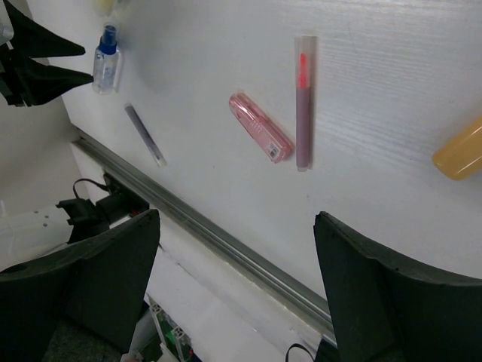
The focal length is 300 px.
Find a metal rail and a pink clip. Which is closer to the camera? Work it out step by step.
Metal rail: at (212, 234), depth ~ 49.4 cm
Pink clip: at (260, 128), depth ~ 29.5 cm
Comparison: 29.5 < 49.4
Closer: pink clip
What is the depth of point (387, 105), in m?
0.213
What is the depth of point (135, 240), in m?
0.118
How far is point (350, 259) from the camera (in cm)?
9.6
